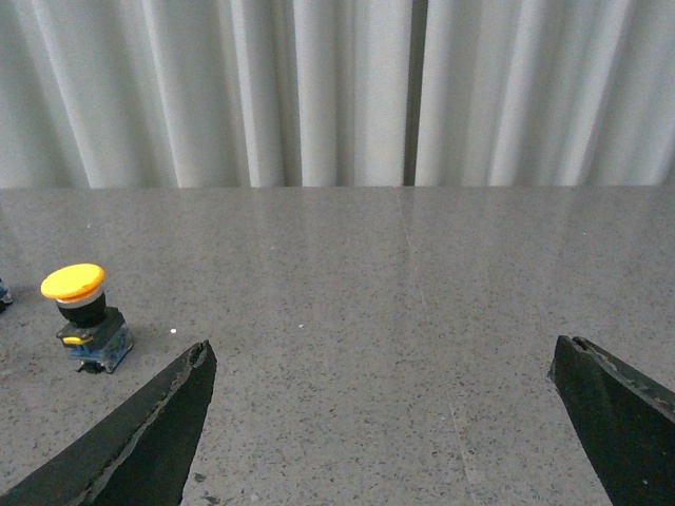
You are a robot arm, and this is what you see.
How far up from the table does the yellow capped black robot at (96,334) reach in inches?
roughly 3 in
